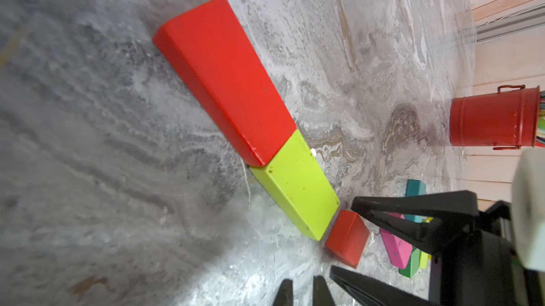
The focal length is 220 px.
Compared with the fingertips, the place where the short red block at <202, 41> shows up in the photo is higher.
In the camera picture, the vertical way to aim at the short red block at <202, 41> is up.
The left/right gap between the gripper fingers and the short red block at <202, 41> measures 3.6 cm to the left.
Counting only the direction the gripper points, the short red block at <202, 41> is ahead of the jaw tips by 2.6 cm.
